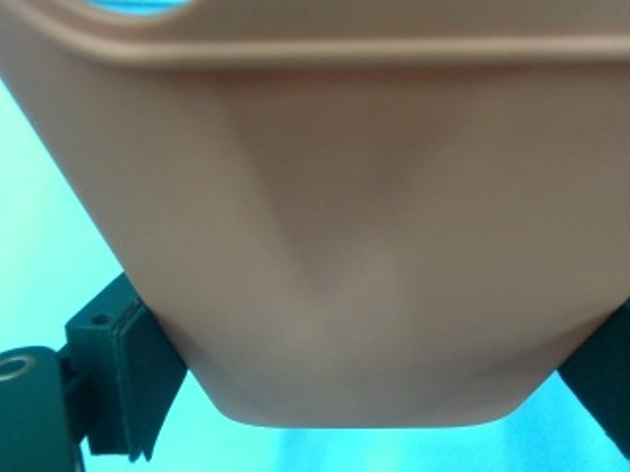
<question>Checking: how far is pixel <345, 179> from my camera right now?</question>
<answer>~4.5 cm</answer>
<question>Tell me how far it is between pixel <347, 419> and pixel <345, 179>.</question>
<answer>~7.6 cm</answer>
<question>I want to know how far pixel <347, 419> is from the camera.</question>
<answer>~10.2 cm</answer>
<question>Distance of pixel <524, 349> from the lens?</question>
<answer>~7.4 cm</answer>
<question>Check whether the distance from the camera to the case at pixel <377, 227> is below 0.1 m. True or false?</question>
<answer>true</answer>
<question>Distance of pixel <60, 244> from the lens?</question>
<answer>~19.8 cm</answer>
